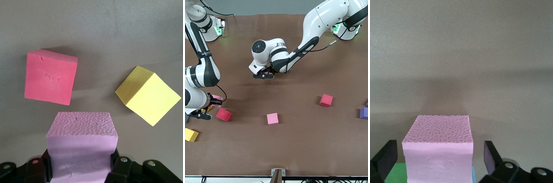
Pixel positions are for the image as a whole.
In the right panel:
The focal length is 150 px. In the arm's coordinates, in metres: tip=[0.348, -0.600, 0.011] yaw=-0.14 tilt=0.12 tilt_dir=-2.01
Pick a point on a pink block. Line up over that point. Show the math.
Pink block: pixel (438, 153)
Where the gripper would land: (440, 148)
Offset right in the picture ≈ 0.003 m
Offset up in the picture ≈ 0.023 m (measured in the arm's xy plane; from this camera angle, the point appears below the landing spot)
Picture right, in the arm's axes = (cos(yaw), sin(yaw)) = (cos(-0.14), sin(-0.14)) = (0.990, -0.140)
Picture up, in the arm's axes = (-sin(yaw), cos(yaw)) = (0.140, 0.990)
Move = offset right × picture right + offset up × picture up = 0.003 × (0.990, -0.140) + 0.023 × (0.140, 0.990) = (0.006, 0.022) m
Goal = tip + move = (0.348, -0.600) + (0.006, 0.022) = (0.354, -0.578) m
Length of the move = √(0.006² + 0.022²) = 0.023 m
Lined up already (within 0.02 m)? 0.023 ≥ 0.02, so no
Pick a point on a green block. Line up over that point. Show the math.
Green block: pixel (398, 173)
Where the gripper would land: (440, 148)
Offset right in the picture ≈ -0.051 m
Offset up in the picture ≈ -0.034 m
Picture right, in the arm's axes = (cos(yaw), sin(yaw)) = (cos(-0.14), sin(-0.14)) = (0.990, -0.140)
Picture up, in the arm's axes = (-sin(yaw), cos(yaw)) = (0.140, 0.990)
Move = offset right × picture right + offset up × picture up = -0.051 × (0.990, -0.140) + (-0.034) × (0.140, 0.990) = (-0.055, -0.027) m
Goal = tip + move = (0.348, -0.600) + (-0.055, -0.027) = (0.293, -0.627) m
Length of the move = √((-0.055)² + (-0.027)²) = 0.061 m
Lined up already (within 0.02 m)? 0.061 ≥ 0.02, so no
